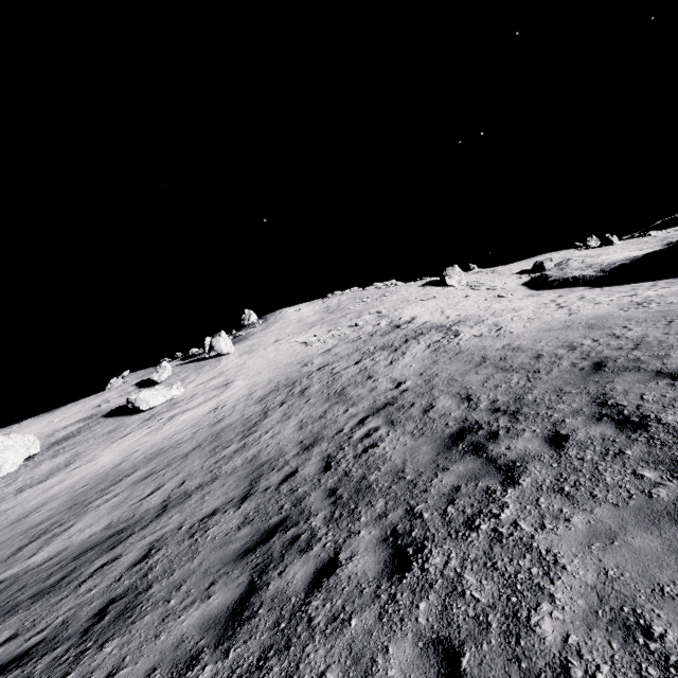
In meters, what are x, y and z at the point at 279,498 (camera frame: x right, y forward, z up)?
(-1.30, 7.37, -3.46)

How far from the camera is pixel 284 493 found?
7523 millimetres

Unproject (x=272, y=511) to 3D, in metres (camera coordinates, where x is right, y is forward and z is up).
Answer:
(-1.35, 6.92, -3.51)

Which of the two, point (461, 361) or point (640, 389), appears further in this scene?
point (461, 361)

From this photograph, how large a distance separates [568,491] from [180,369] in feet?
115

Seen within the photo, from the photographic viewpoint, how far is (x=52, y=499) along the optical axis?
14219 millimetres

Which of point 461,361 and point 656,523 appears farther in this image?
point 461,361

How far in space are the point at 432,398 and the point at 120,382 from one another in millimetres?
58367

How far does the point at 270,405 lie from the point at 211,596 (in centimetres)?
1189

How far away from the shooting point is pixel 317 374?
765 inches

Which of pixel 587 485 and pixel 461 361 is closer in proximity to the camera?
pixel 587 485

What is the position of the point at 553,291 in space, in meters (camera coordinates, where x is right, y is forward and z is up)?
(22.56, 35.66, 4.96)

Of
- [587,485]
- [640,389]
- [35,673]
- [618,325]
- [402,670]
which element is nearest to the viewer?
[402,670]

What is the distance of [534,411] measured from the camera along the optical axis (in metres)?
6.94

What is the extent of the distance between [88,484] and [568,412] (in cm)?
1773

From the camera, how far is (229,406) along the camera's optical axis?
19203 millimetres

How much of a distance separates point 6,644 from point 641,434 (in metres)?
10.5

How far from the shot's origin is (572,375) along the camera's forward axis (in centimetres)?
817

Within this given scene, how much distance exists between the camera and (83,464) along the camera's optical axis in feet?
56.8

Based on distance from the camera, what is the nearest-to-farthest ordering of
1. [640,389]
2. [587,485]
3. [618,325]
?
[587,485] < [640,389] < [618,325]

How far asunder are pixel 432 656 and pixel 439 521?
1.82m

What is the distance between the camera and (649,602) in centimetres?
264

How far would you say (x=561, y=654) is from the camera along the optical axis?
8.22 feet
